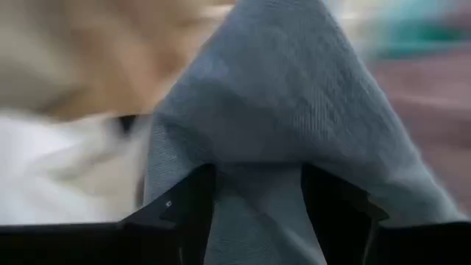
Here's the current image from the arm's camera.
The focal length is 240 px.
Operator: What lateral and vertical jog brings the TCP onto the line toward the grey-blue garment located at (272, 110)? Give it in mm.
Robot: right 2 mm, up 31 mm
